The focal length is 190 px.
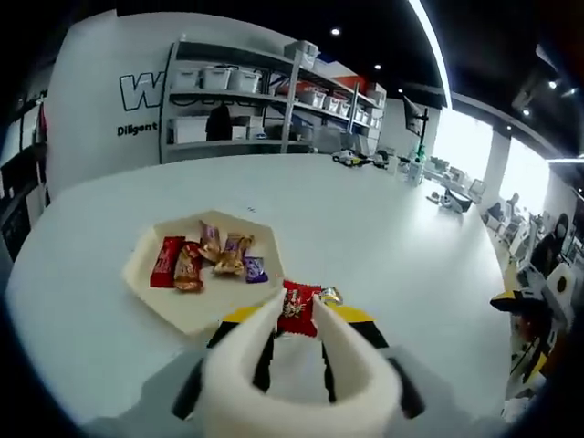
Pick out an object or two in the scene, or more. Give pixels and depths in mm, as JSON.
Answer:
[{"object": "gold candy", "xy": [330, 295], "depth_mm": 214}, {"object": "red-wrapped candy", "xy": [297, 306], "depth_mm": 132}, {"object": "cream hexagonal tray", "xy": [146, 265], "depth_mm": 189}]

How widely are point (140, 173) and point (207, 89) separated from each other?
1.332 m

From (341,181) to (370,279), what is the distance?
1.740 feet

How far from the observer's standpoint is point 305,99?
2413 mm

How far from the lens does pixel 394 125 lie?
442.4 centimetres

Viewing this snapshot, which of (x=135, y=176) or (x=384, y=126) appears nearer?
(x=135, y=176)

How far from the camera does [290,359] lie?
145 mm

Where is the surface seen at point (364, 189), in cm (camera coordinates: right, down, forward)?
(25.2, -11.1, 67.4)

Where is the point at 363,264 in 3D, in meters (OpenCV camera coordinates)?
(0.107, 0.071, 0.287)

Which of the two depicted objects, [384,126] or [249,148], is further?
[384,126]

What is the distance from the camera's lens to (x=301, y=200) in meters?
0.485

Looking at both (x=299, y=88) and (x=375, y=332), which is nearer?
(x=375, y=332)

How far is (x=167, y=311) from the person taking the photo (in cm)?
15.0

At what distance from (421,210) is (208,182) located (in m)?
0.714

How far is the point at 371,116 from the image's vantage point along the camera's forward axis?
343.3 centimetres

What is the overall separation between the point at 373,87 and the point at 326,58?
5.315 ft

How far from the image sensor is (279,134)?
2.807 m

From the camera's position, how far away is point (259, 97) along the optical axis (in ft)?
5.712
